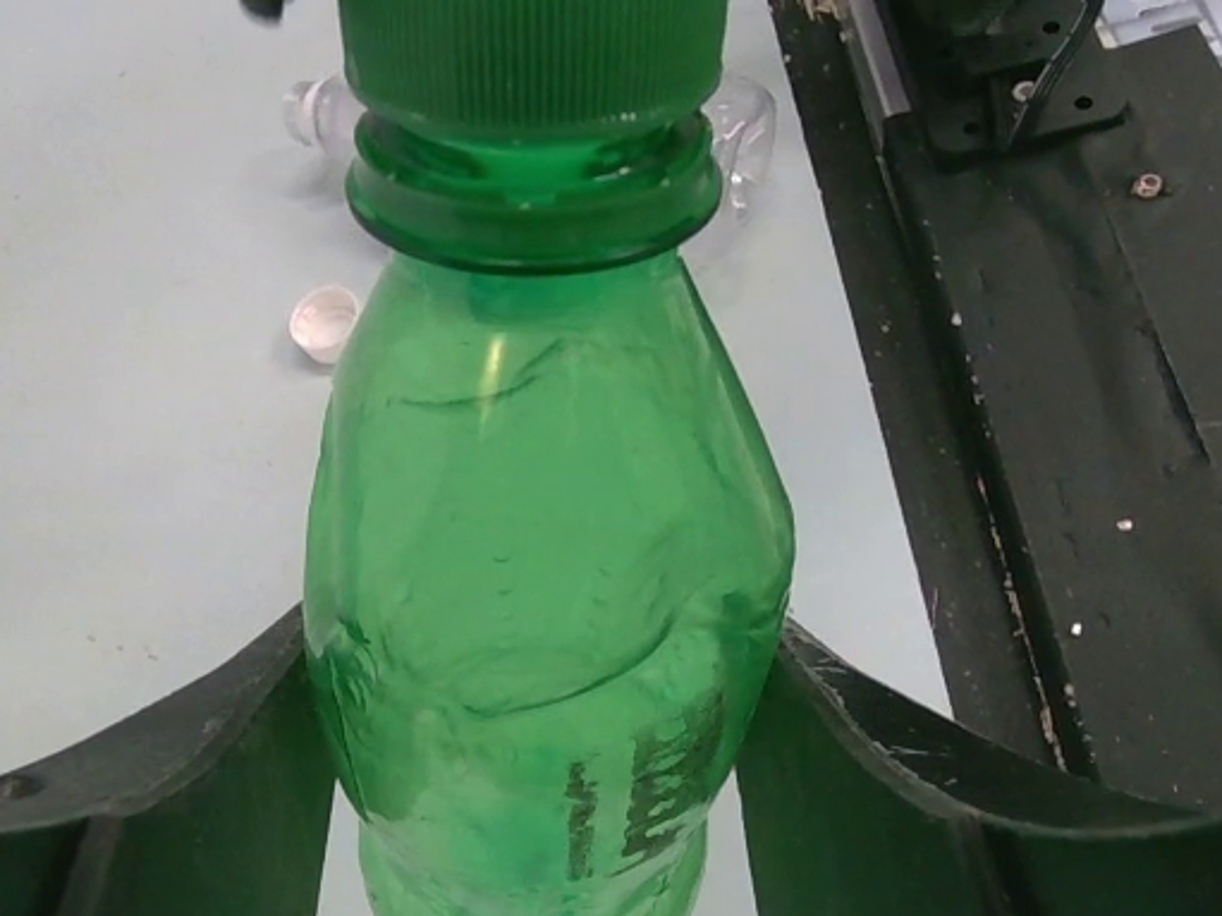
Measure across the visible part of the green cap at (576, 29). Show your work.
True size: about 3.0 cm
Opposite edges: (343, 29), (723, 29)
Apparent size = 723 - 343 = 380 px
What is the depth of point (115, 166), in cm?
48.0
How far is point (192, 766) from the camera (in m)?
0.083
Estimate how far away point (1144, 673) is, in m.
0.274
